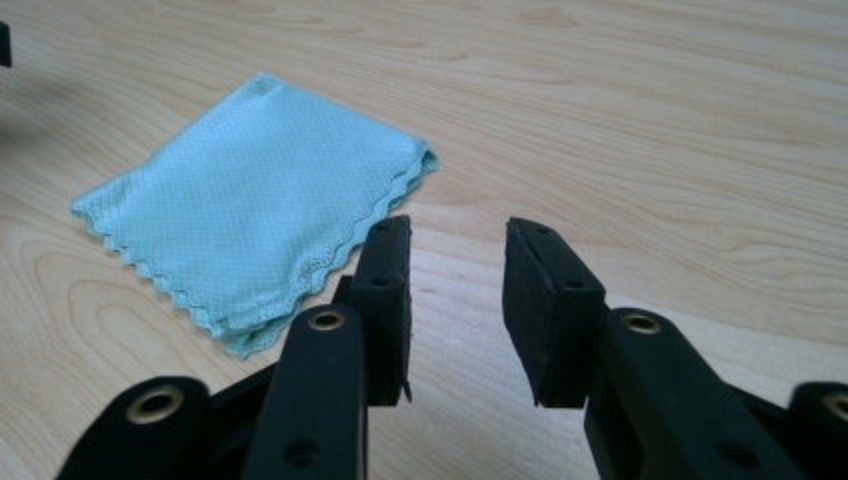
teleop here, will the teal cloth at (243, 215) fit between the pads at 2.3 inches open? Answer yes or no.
No

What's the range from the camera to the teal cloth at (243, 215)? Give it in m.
Roughly 0.195 meters.

